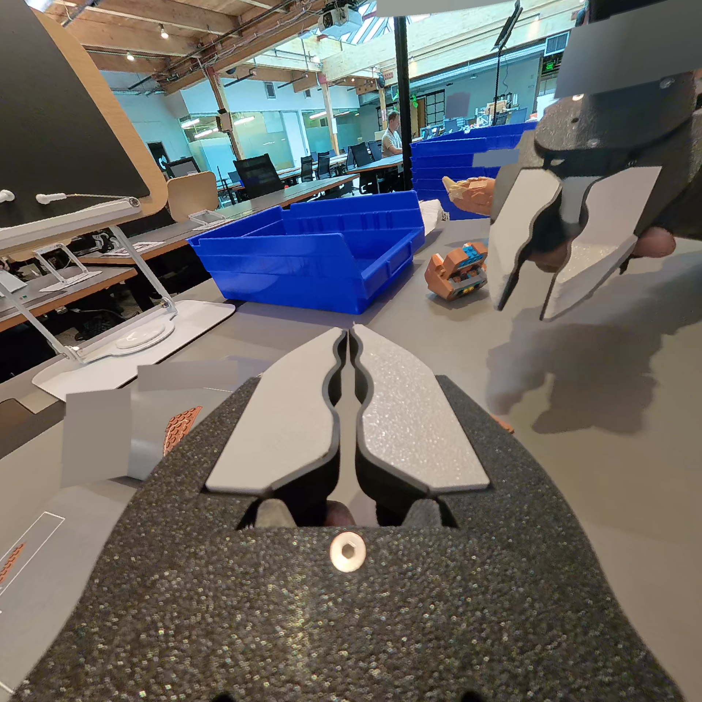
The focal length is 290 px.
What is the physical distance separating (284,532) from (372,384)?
4.9 cm

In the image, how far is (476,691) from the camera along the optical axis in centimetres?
3.7

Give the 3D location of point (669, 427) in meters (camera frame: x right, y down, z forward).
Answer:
(0.193, 0.047, 0.179)

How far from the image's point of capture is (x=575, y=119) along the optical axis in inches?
7.00

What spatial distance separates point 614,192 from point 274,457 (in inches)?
8.43

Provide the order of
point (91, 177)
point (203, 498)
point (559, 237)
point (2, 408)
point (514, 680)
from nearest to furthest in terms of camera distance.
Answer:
point (514, 680) → point (203, 498) → point (559, 237) → point (2, 408) → point (91, 177)

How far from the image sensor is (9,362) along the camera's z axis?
1277 millimetres

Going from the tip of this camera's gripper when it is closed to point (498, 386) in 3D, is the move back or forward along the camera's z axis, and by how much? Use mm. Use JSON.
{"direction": "forward", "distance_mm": 86}

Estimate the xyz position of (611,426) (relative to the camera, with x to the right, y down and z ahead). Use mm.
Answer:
(165, 48, 187)

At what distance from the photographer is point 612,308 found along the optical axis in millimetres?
286

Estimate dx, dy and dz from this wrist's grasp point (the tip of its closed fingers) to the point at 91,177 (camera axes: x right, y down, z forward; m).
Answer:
(-0.331, -0.212, 0.233)

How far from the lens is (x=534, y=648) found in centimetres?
4.0

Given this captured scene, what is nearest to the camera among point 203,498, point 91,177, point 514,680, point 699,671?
point 514,680

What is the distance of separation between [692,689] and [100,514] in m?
0.29

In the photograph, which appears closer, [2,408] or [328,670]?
[328,670]

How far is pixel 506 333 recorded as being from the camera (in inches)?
11.22

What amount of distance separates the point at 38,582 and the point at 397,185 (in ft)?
16.49

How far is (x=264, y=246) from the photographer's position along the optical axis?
0.36 m

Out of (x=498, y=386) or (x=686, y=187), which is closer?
(x=686, y=187)

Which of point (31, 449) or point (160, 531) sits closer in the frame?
point (160, 531)

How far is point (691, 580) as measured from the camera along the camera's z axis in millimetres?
123

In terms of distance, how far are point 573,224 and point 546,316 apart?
88 millimetres

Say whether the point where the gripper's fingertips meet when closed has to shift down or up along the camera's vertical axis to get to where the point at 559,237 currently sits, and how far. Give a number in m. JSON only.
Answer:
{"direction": "up", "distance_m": 0.071}

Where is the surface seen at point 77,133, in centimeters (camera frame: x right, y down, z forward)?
(-34.2, -27.2, 36.8)

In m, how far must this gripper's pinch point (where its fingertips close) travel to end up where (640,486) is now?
0.17

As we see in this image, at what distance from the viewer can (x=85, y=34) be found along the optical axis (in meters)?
4.48

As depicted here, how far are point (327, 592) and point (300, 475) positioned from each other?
2.4 centimetres
